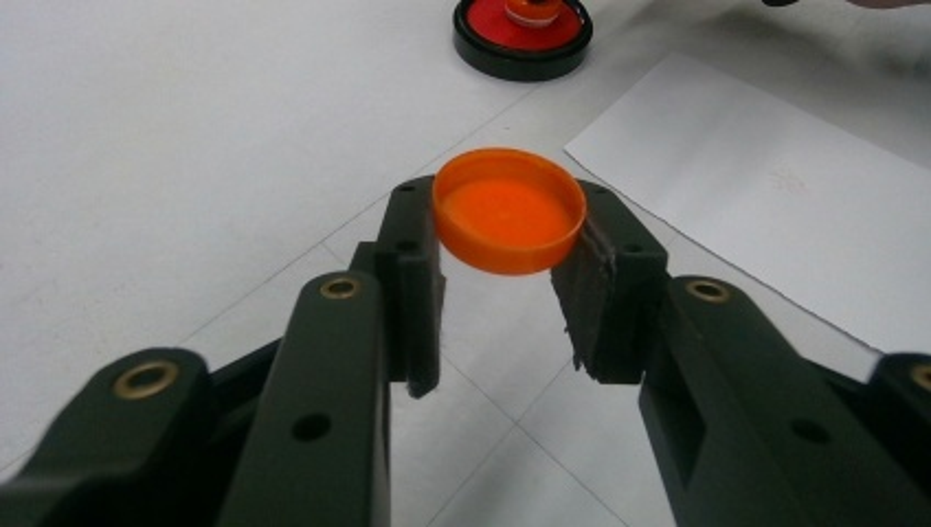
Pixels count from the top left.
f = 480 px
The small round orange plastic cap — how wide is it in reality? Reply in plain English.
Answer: The small round orange plastic cap: about 1.3 in.
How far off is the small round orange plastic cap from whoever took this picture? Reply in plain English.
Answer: The small round orange plastic cap sits about 4.2 in away.
